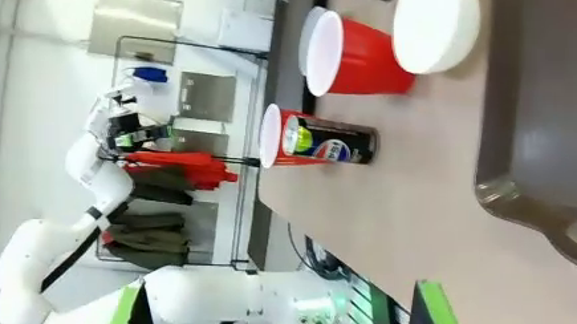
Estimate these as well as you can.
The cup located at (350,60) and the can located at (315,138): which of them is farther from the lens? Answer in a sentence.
The can is the more distant one.
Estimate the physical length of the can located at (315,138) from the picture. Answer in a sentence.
It comes to about 0.120 m.
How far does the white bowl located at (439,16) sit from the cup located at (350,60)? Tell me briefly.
Approximately 0.109 m.
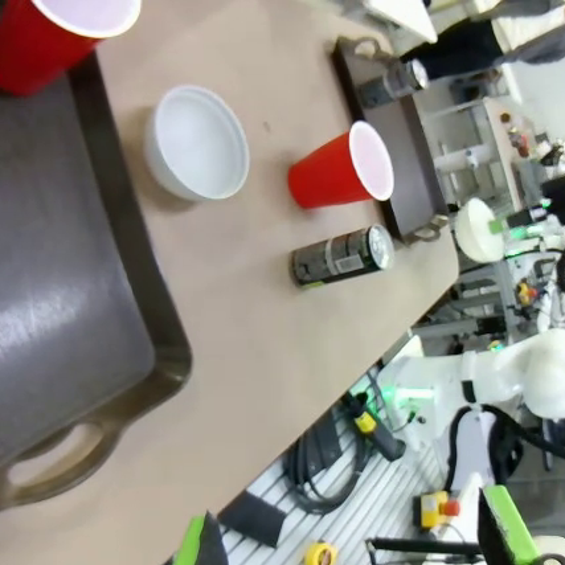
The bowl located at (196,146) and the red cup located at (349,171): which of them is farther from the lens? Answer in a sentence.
The red cup is the more distant one.
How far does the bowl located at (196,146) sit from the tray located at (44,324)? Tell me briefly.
Approximately 0.240 m.
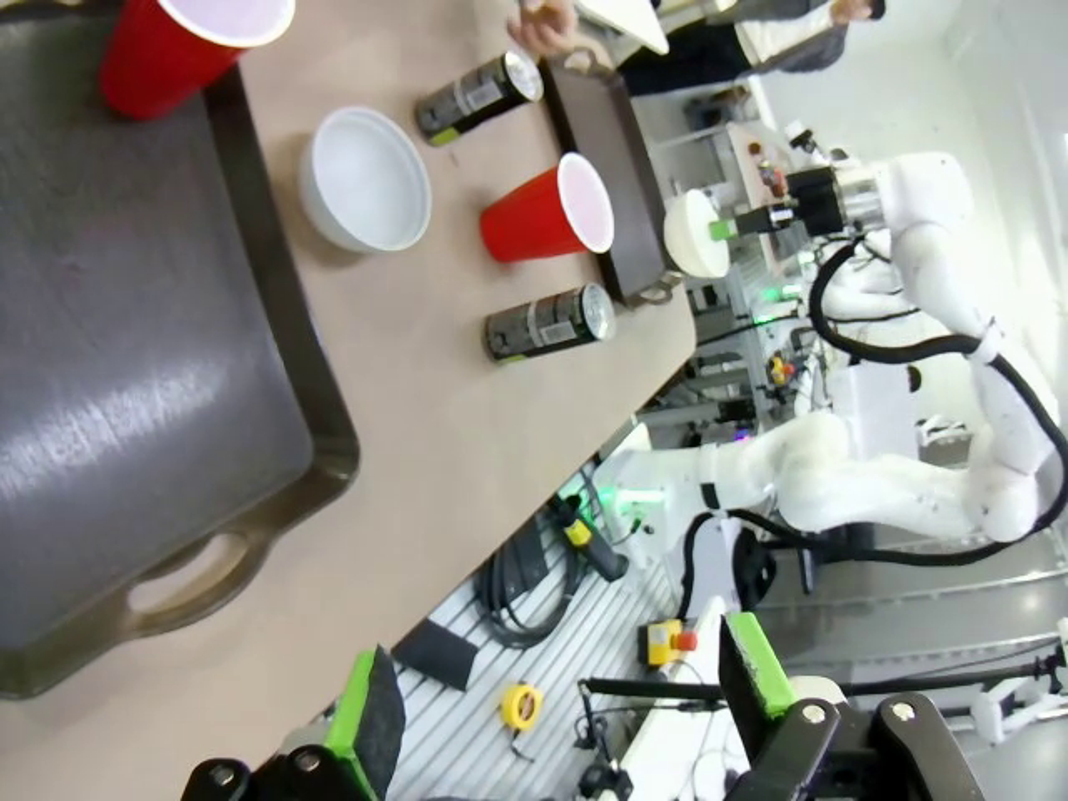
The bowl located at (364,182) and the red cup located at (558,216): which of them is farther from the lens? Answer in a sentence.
The red cup is the more distant one.
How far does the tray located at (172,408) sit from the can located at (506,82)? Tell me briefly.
Approximately 0.365 m.
